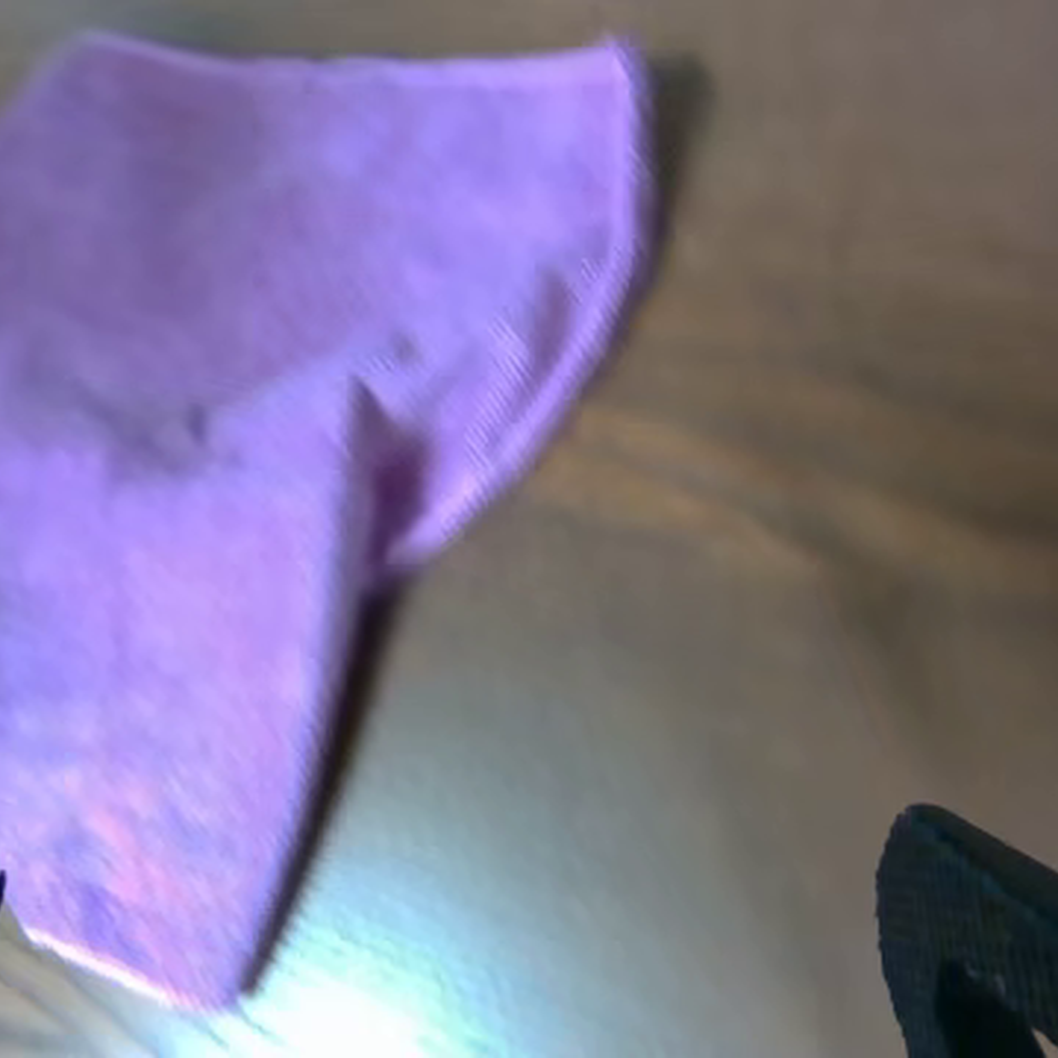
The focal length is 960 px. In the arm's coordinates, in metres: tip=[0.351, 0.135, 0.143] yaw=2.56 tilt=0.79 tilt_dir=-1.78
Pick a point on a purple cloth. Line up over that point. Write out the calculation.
Purple cloth: pixel (248, 310)
Where the gripper would land: (653, 842)
Error right in the image ≈ -0.118 m
Error up in the image ≈ 0.162 m
Image right, in the arm's axes = (cos(yaw), sin(yaw)) = (cos(2.56), sin(2.56)) = (-0.836, 0.549)
Image up, in the arm's axes = (-sin(yaw), cos(yaw)) = (-0.549, -0.836)
Move = error right · image right + error up · image up = -0.118 · (-0.836, 0.549) + 0.162 · (-0.549, -0.836) = (0.010, -0.200) m
Goal = tip + move = (0.351, 0.135) + (0.010, -0.200) = (0.361, -0.065) m
Distance to move = √(0.010² + (-0.200)²) = 0.200 m
Lined up before moving (within 0.02 m)? 0.200 ≥ 0.02, so no
